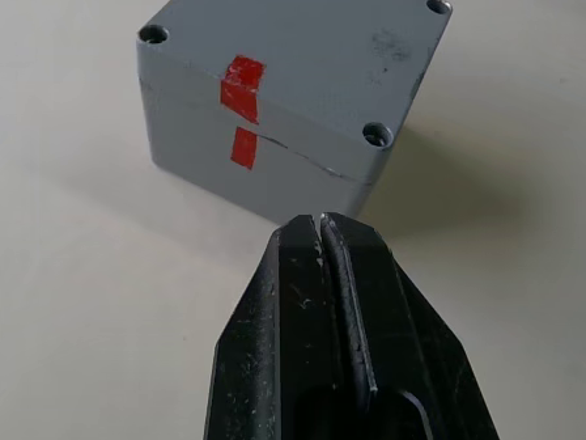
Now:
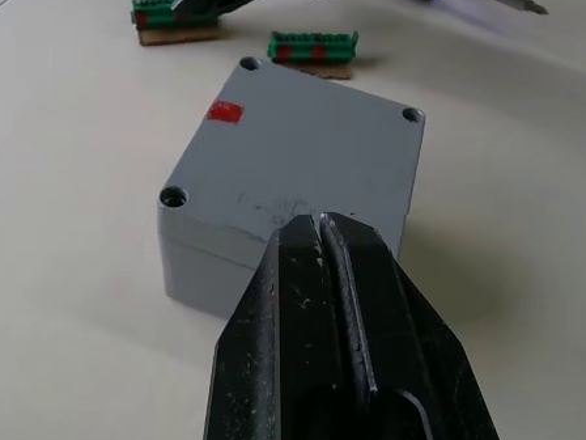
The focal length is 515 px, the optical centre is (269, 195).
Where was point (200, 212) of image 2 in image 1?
[182, 54]
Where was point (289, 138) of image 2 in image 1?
out of view
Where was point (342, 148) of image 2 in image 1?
[339, 0]
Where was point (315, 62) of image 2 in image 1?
out of view
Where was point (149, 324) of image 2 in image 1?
[129, 188]
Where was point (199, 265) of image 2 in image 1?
[181, 119]
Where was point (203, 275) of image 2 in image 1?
[185, 132]
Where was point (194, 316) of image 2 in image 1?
[176, 183]
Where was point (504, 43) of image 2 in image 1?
out of view
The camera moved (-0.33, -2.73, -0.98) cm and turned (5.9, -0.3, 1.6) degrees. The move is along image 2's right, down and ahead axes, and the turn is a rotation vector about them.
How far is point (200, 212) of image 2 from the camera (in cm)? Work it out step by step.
In image 1: (182, 54)
Lens distortion: small
Corrected for the turn = (182, 54) rotated by (-5.9, 0.3, -1.6) degrees = (184, 112)
Shift in y = 112 - 212 = -100 px
Pixels from centre = 112 - 195 = -83 px
Depth = (focal length * move down - pixels from centre * move ahead) / shift = (515 * (-2.73) - (-83) * (-0.98)) / (-100) = (-1405.95 - 81.34) / (-100) = -1487.29 / (-100) = 14.9 cm
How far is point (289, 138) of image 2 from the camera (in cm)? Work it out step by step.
In image 1: out of view, so can't triangulate
Depth by eye: about 16.7 cm
